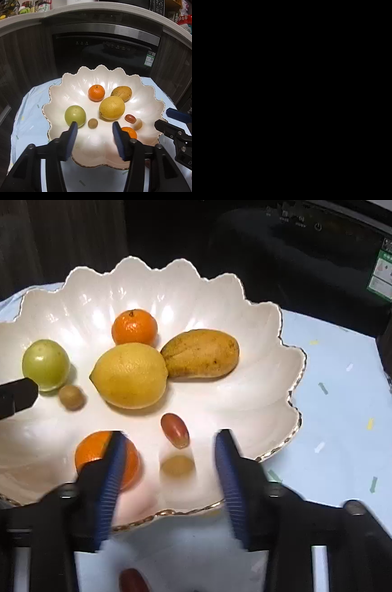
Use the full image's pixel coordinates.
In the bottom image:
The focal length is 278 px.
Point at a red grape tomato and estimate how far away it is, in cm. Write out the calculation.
Position in the image: (175, 430)
Edges: (167, 413), (184, 448)
Size in the image = √((184 - 167)² + (448 - 413)²) = 39 px
Real size ≈ 3.1 cm
Distance = focal length × real size / size in the image = 278 × 3.1 / 39 = 22.1 cm
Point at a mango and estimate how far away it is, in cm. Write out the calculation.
Position in the image: (201, 353)
Edges: (199, 329), (199, 380)
Size in the image = 380 - 329 = 51 px
Real size ≈ 4.7 cm
Distance = focal length × real size / size in the image = 278 × 4.7 / 51 = 25.6 cm
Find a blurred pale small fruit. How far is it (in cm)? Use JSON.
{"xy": [177, 464], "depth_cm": 20.0}
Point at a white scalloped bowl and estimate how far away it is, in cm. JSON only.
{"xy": [256, 334], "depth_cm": 25.0}
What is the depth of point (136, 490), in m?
0.183
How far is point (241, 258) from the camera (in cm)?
45.9
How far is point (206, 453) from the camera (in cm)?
20.5
